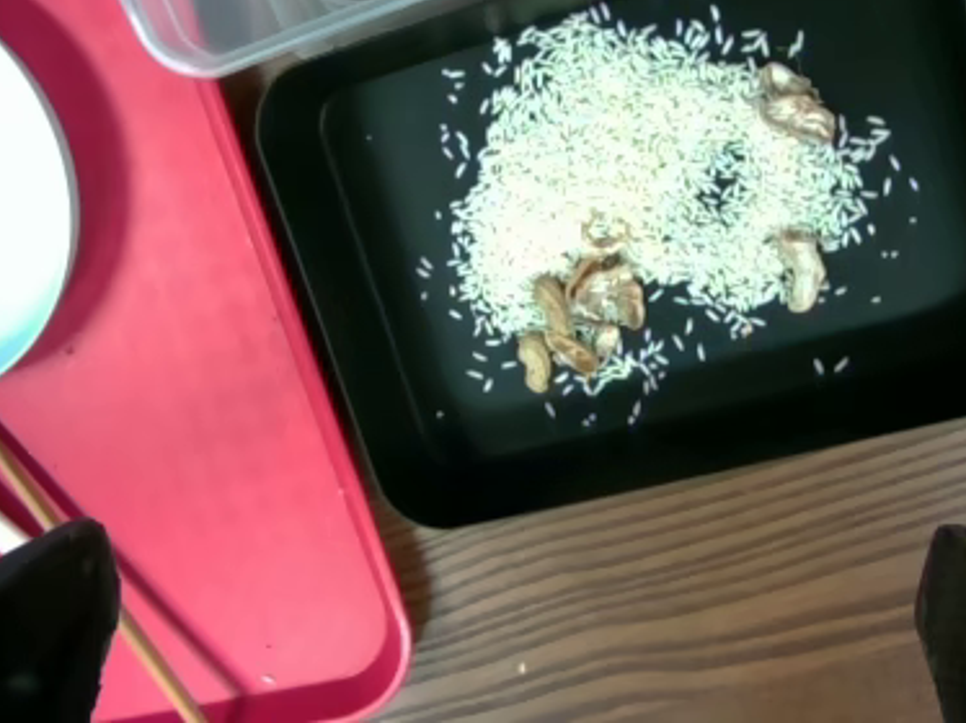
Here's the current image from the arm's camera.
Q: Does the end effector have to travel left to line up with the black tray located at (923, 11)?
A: no
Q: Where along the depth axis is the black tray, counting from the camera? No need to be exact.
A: 12 in
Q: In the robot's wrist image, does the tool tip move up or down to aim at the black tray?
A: up
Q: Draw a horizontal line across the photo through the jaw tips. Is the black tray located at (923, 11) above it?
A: yes
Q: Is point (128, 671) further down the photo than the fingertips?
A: yes
